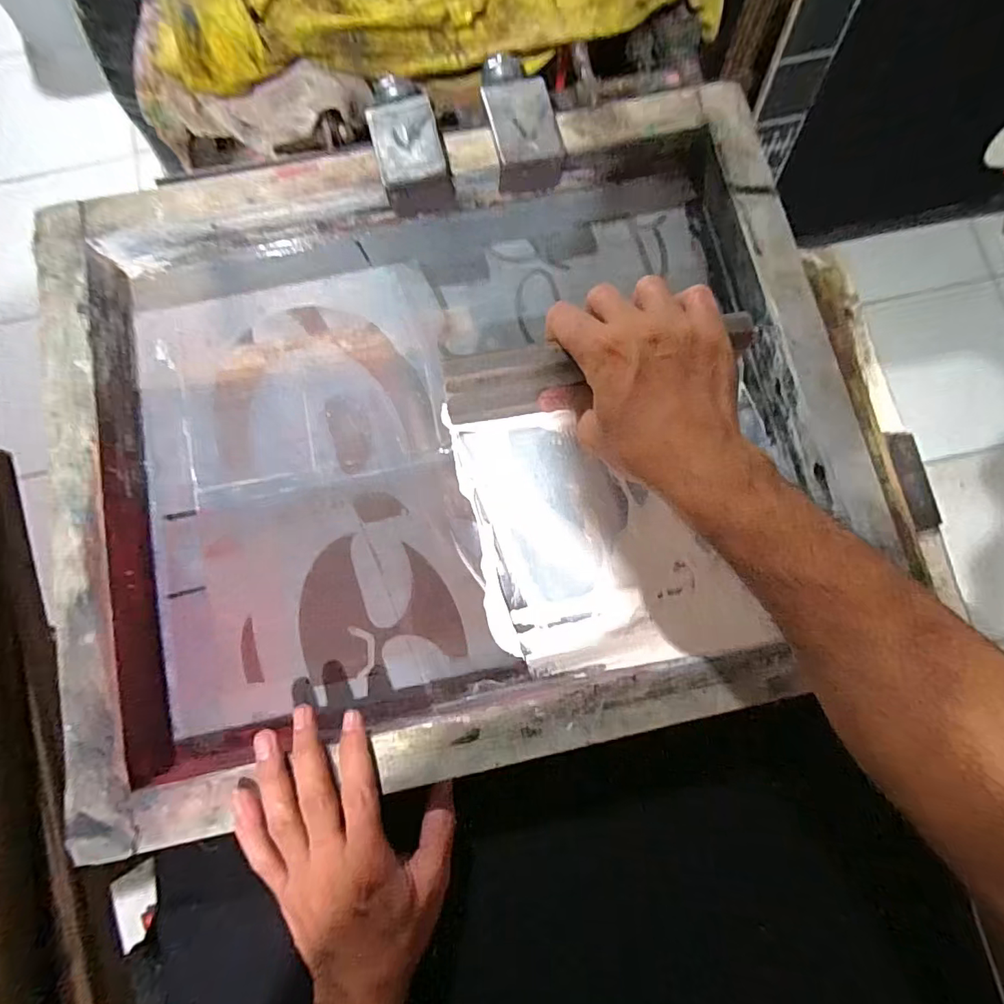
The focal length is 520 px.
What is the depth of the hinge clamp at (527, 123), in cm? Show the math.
Edges: (509, 55), (536, 191)
Actual size ≈ 11.5 cm
Size in the image = √((536 - 509)² + (191 - 55)²) = 139 px
Distance from the camera = focal length × actual size / size in the image = 520 × 11.5 / 139 = 43.0 cm
